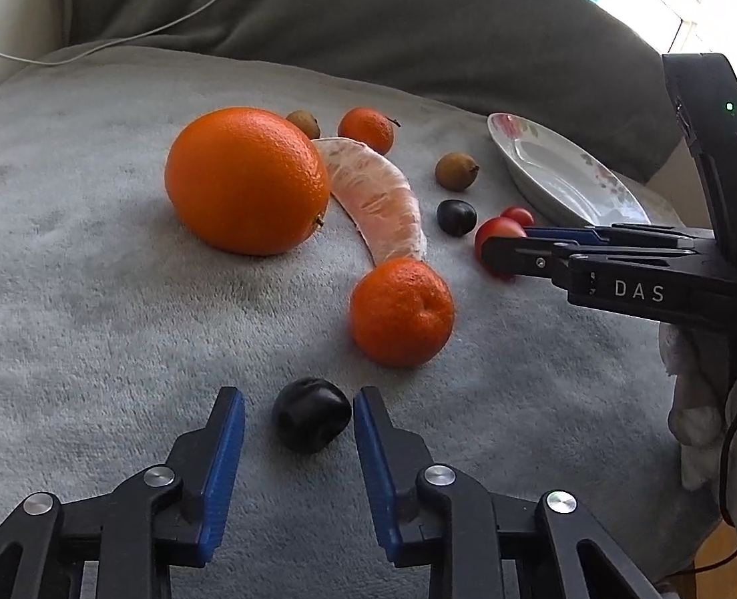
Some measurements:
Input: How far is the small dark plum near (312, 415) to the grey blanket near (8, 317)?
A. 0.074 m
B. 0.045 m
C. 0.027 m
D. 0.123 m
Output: D. 0.123 m
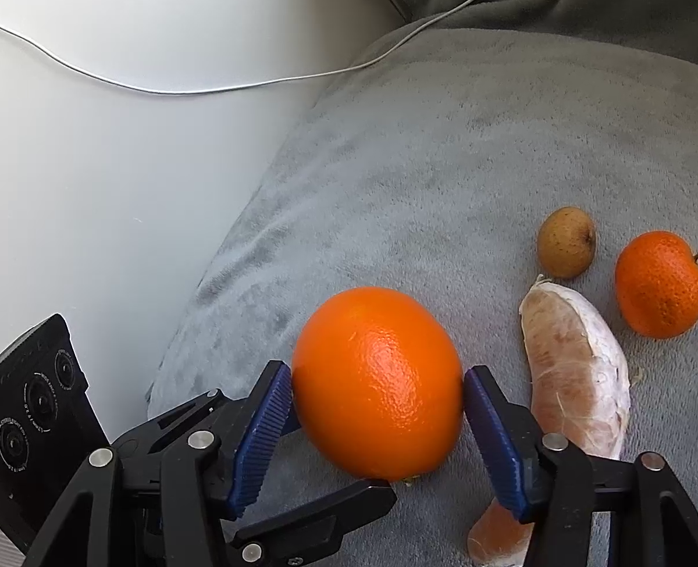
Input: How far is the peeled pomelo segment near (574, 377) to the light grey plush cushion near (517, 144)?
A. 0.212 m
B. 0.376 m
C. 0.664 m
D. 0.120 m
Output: D. 0.120 m
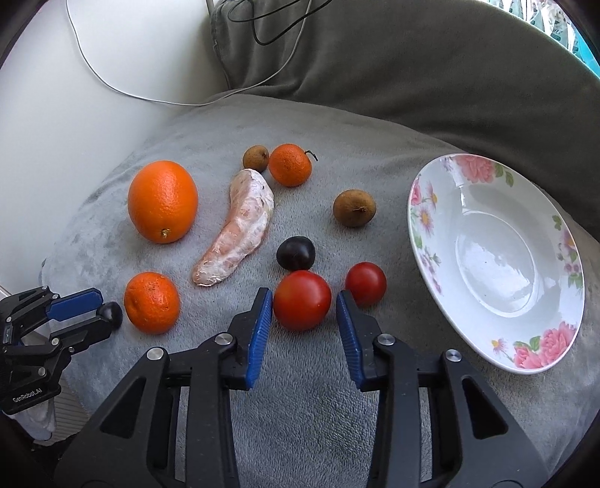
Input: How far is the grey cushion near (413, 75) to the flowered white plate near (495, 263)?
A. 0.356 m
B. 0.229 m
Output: B. 0.229 m
